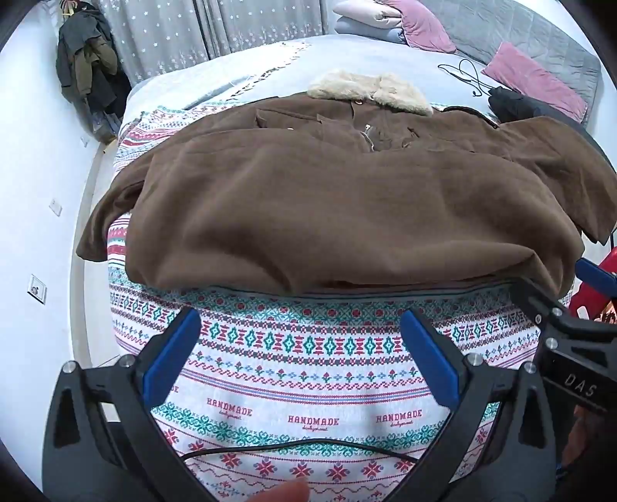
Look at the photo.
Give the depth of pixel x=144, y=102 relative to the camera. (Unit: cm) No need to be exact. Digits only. 64
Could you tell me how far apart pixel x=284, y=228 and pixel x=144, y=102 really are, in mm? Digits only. 921
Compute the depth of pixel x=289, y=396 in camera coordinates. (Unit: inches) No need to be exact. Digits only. 6
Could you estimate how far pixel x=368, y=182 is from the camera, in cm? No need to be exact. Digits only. 21
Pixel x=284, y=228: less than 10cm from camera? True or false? False.
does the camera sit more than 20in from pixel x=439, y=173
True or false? False.
